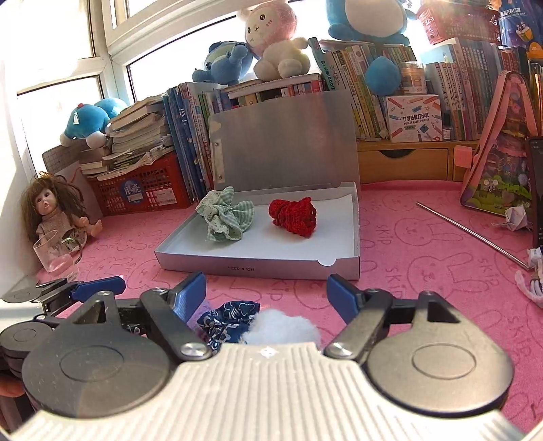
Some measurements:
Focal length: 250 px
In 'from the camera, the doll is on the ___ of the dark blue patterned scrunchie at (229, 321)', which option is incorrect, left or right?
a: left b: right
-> b: right
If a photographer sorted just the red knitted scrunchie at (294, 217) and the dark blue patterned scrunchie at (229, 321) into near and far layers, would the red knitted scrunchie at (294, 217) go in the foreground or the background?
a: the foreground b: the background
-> b: the background
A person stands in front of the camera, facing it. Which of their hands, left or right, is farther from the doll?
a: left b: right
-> a: left
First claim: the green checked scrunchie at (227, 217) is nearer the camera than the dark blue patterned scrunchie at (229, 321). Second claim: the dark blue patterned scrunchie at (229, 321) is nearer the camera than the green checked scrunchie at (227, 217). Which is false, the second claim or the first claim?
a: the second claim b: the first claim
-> b: the first claim
